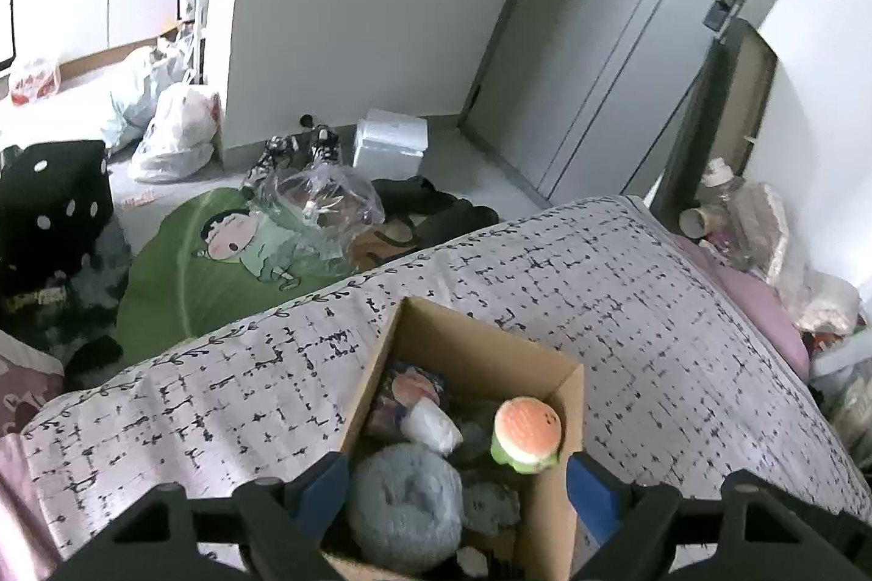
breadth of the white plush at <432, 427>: 1.1 inches
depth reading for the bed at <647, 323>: 21.2 inches
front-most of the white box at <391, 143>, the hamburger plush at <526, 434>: the hamburger plush
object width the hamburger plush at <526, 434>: 2.0 inches
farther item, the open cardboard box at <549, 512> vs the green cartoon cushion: the green cartoon cushion
